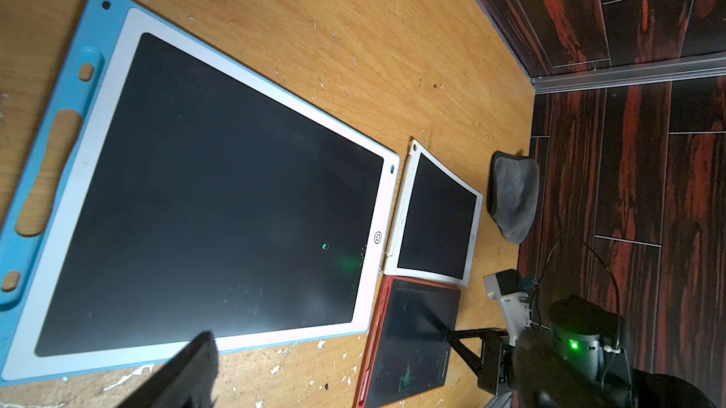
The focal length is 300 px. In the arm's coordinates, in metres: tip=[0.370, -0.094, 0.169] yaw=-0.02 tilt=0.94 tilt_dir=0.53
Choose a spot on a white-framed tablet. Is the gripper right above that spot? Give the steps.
White-framed tablet: at (437, 210)
Where the gripper would land: (178, 251)
Gap right in the picture ≈ 0.341 m
Gap up in the picture ≈ -0.015 m (as if seen from straight overhead; perspective puts the point's pixel above the landing spot)
Picture right, in the arm's axes = (cos(yaw), sin(yaw)) = (cos(-0.02), sin(-0.02)) = (1.000, -0.020)
Picture up, in the arm's axes = (-sin(yaw), cos(yaw)) = (0.020, 1.000)
Move = gap right × picture right + gap up × picture up = 0.341 × (1.000, -0.020) + (-0.015) × (0.020, 1.000) = (0.341, -0.022) m
Goal = tip + move = (0.370, -0.094) + (0.341, -0.022) = (0.711, -0.116) m
Distance to move = √(0.341² + (-0.022)²) = 0.342 m
Lined up (within 0.02 m)? 0.342 ≥ 0.02, so no
